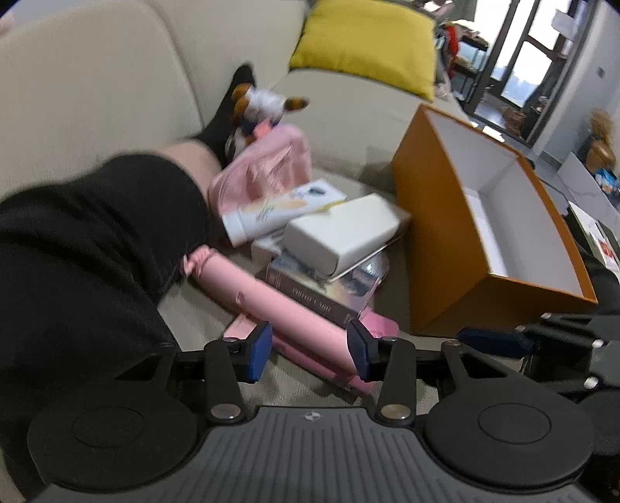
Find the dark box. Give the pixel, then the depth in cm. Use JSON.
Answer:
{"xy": [310, 298], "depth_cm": 23.8}

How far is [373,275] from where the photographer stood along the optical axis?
264 millimetres

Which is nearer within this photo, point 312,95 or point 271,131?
point 271,131

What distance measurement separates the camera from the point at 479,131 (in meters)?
0.357

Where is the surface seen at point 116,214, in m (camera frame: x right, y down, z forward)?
(-0.116, -0.030, 0.146)

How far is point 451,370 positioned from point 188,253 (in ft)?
0.685

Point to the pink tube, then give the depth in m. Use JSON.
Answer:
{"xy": [271, 301], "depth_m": 0.228}

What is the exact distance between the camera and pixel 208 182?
26.8 cm

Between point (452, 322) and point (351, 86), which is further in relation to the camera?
point (351, 86)

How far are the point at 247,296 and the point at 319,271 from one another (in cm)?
6.3

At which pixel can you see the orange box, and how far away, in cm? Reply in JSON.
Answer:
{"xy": [437, 232], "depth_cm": 26.6}

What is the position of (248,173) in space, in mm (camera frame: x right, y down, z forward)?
(-59, -86, 263)

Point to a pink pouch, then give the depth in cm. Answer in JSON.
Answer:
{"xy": [267, 170], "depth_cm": 26.4}

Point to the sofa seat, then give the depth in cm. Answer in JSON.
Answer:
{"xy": [348, 128], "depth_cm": 48.3}

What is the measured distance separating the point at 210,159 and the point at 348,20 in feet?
2.592

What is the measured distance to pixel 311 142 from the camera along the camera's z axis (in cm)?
43.6

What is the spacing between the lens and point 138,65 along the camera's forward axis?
23.0cm

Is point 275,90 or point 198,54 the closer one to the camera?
point 198,54

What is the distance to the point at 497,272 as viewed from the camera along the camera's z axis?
0.361m

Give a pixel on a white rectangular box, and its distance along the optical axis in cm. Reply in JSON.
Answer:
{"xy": [341, 232], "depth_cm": 24.9}

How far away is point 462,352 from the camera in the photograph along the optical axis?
0.284 feet

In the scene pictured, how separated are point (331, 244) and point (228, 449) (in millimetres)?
194

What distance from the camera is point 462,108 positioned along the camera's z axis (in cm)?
206.6
